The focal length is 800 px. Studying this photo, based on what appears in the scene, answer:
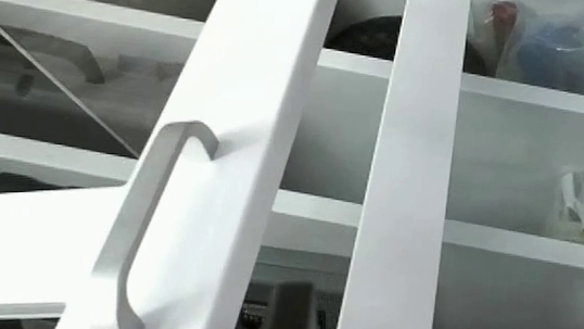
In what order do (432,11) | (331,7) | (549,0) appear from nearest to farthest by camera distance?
1. (331,7)
2. (432,11)
3. (549,0)

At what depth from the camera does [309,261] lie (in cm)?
69.4

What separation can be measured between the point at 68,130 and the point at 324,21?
42.7cm

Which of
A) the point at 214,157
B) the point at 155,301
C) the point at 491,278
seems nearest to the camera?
the point at 155,301

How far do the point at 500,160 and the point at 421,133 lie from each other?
0.727ft

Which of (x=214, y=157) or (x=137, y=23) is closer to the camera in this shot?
(x=214, y=157)

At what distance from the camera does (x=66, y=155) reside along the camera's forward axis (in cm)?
71.3

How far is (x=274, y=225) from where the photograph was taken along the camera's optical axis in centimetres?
68.4

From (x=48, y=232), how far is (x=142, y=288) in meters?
0.07

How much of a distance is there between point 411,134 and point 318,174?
245 millimetres

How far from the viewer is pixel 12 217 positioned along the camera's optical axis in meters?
0.37

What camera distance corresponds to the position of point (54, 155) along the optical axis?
71.2 cm

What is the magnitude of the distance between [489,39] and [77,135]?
0.51m

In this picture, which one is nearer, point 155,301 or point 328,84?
point 155,301

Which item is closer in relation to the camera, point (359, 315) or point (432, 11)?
point (359, 315)

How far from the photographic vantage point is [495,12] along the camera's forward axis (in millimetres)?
1016

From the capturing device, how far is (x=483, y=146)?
856 millimetres

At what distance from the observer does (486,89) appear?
814mm

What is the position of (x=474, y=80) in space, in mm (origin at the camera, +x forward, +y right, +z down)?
(820, 190, -87)

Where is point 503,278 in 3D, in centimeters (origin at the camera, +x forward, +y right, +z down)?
(67.9, 18.5, 10.0)

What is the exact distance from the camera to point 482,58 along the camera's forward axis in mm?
965

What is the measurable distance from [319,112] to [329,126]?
0.76 inches

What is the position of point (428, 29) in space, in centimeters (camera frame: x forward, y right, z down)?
(78.8, 13.5, -13.2)
